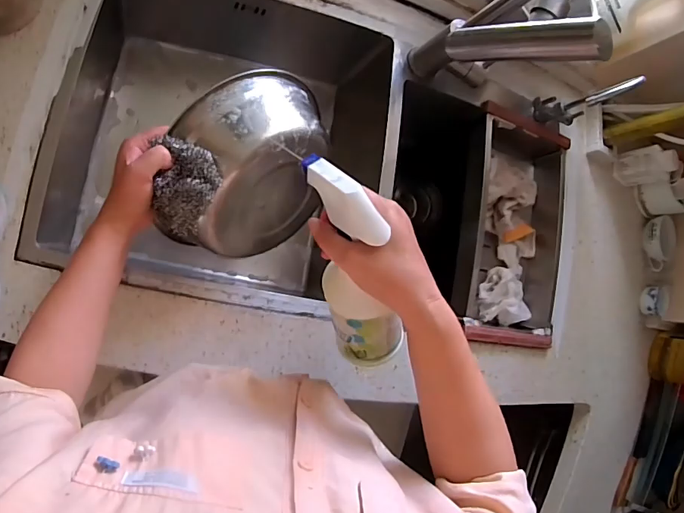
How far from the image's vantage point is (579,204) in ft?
2.572

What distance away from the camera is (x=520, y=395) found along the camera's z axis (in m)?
0.725

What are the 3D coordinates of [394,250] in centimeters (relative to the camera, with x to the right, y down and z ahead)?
(4.0, -0.4, 35.3)

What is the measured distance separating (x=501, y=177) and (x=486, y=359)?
28.6cm

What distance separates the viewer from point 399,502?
0.298 metres

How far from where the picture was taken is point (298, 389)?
41.5 centimetres

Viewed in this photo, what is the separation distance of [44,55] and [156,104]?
27.0cm

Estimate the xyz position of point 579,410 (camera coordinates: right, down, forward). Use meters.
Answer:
(0.521, 0.326, 0.864)

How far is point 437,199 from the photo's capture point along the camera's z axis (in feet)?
2.923

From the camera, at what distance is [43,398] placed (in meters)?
0.295

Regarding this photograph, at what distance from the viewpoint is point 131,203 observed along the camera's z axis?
0.386m

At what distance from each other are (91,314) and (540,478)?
96.8cm

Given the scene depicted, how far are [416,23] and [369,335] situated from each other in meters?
0.483

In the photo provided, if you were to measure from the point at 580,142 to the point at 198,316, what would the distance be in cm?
73.7

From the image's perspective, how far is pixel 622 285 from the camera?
85.9 cm

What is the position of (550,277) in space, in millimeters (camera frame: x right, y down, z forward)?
(369, 41, 758)

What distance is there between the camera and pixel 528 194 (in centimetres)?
76.7
